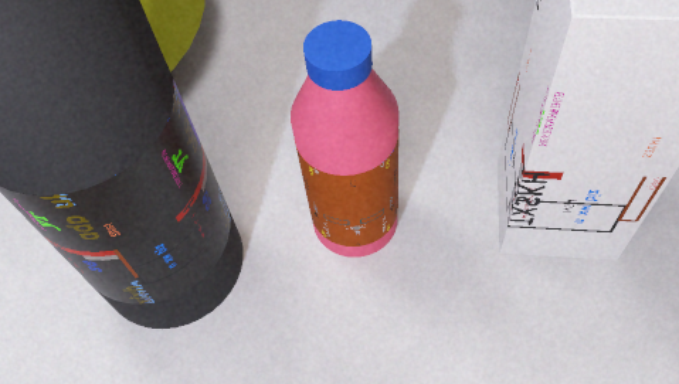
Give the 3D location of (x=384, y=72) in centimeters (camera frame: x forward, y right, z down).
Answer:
(48.7, 3.3, -8.7)

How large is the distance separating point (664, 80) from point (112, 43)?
20.9 centimetres

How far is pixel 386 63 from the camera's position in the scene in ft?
1.613

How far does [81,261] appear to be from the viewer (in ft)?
1.056

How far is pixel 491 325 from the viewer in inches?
15.15

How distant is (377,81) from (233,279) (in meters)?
0.161

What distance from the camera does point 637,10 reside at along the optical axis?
0.237 meters

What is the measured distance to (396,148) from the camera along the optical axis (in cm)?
34.2

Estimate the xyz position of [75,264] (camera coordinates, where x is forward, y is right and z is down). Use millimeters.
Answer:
(331, -129, 35)

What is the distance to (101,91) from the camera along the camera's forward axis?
0.235 m

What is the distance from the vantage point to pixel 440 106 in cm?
46.7

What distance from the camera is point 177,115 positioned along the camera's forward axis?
0.291 m

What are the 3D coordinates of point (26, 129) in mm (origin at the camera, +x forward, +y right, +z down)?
(230, -107, -21)

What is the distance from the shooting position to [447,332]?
1.261 ft
